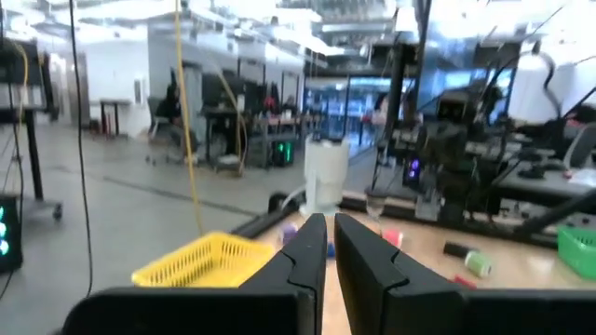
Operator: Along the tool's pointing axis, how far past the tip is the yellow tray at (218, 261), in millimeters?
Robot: 294 mm
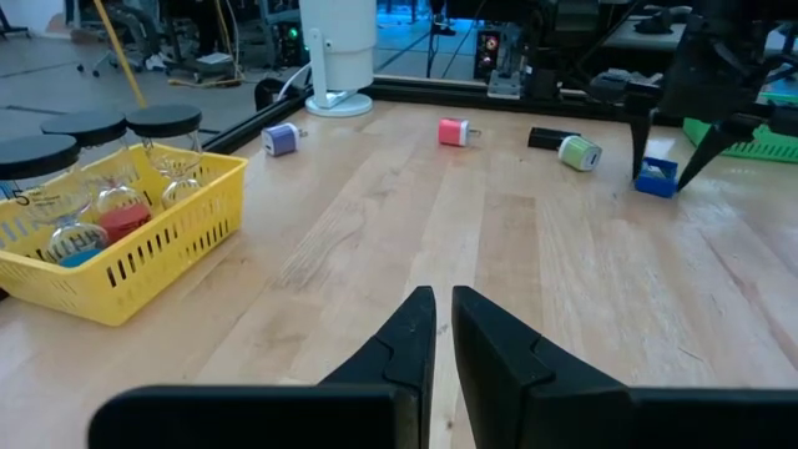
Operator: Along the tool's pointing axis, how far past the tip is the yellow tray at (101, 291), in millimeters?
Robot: 102 mm
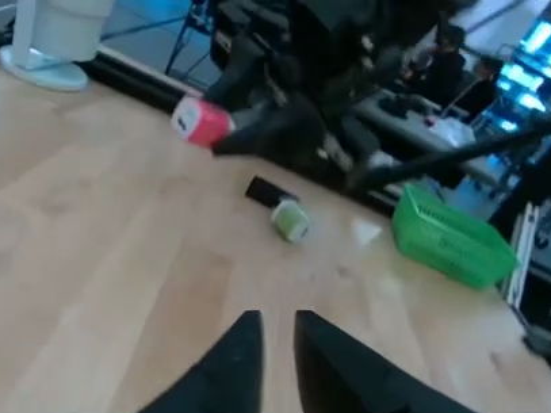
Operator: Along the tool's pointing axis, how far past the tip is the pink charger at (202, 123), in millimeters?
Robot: 221 mm
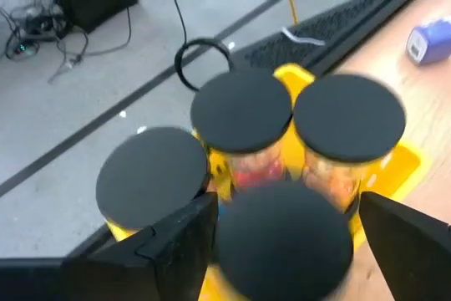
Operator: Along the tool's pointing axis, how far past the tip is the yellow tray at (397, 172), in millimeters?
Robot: 47 mm
